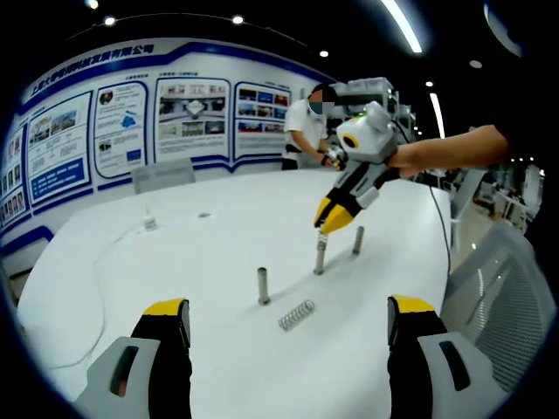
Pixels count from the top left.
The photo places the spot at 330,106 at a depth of 132.8 cm.
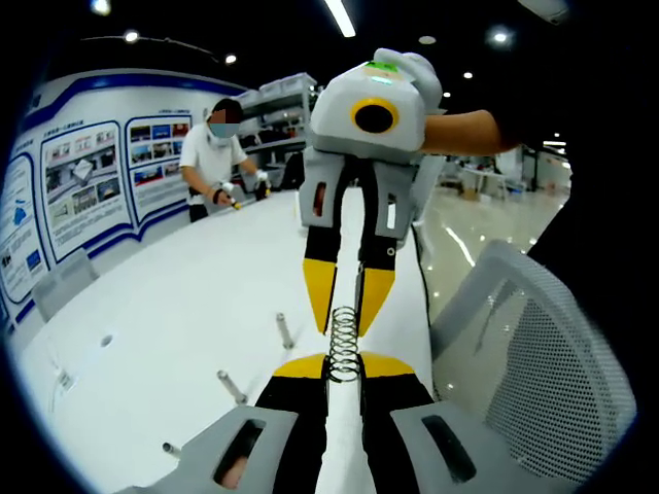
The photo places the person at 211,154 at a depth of 115.4 cm.
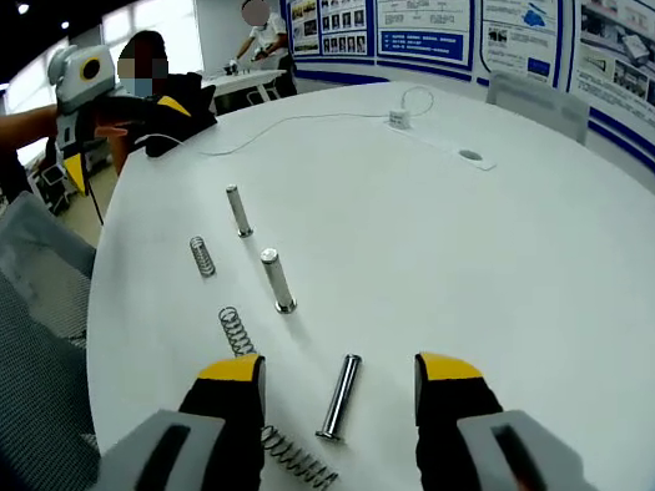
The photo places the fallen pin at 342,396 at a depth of 14.0 cm.
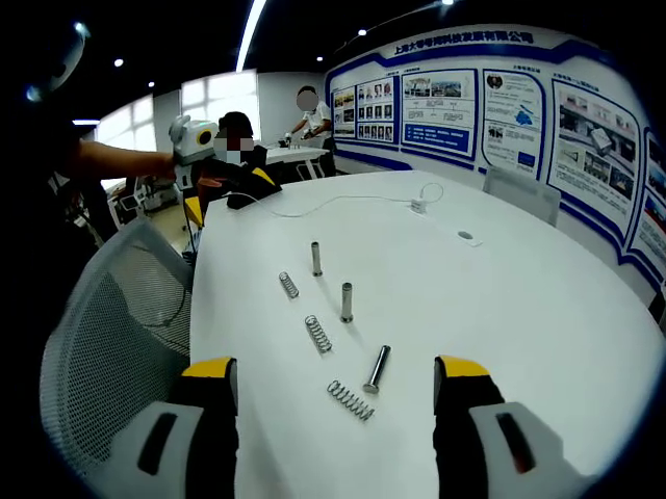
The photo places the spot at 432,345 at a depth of 23.5 cm.
